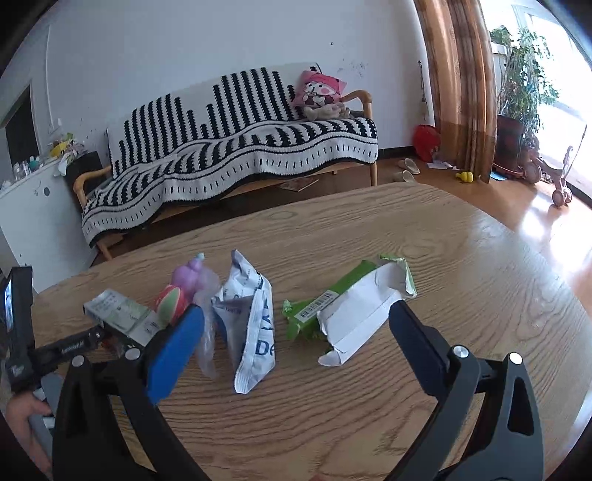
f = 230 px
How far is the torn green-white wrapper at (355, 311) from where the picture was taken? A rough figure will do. about 175 mm
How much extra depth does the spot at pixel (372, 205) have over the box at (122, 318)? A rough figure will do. about 187 mm
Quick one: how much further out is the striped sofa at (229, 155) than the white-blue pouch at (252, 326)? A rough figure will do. about 751 mm
